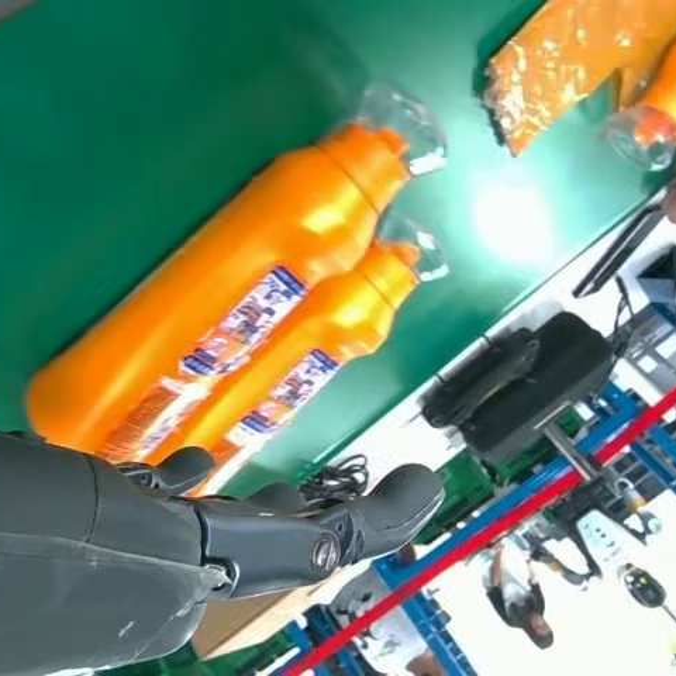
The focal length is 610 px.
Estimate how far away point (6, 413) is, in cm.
40.2
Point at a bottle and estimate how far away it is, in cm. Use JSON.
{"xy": [117, 387], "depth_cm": 34.6}
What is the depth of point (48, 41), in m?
0.249
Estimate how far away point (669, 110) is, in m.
0.503
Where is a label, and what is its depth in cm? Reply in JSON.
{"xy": [262, 309], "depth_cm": 35.3}
